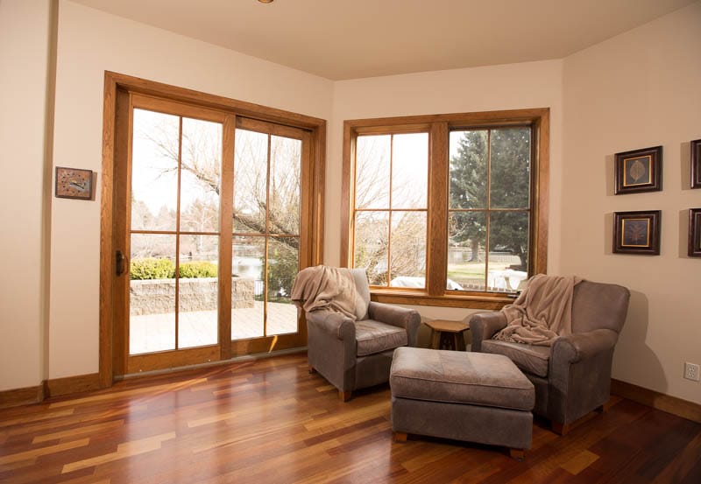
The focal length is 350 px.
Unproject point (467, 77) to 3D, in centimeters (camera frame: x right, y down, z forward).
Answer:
(119, -167, 351)

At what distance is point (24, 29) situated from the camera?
242 cm

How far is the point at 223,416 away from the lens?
7.64ft

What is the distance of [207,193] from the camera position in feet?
10.7

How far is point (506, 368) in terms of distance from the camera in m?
2.08

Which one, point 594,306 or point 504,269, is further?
point 504,269

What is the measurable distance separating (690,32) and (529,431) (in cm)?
302

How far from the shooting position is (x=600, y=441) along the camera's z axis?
84.3 inches

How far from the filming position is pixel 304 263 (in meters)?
3.81

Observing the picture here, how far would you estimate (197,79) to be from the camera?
3.10 meters

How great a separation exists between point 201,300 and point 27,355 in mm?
1212

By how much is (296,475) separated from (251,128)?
3.00 m

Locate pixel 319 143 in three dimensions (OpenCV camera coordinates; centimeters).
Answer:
(-34, -108, 377)

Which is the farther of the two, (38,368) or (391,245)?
(391,245)

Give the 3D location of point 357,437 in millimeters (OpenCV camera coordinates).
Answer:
(46, 1199, 2123)

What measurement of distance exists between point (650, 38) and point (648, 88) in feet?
1.28

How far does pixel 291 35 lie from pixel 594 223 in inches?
123

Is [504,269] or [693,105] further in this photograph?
[504,269]

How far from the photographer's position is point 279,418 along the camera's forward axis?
2.32 m

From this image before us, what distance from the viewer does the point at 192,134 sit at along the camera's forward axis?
3178mm

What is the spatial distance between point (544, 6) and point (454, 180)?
5.18 feet
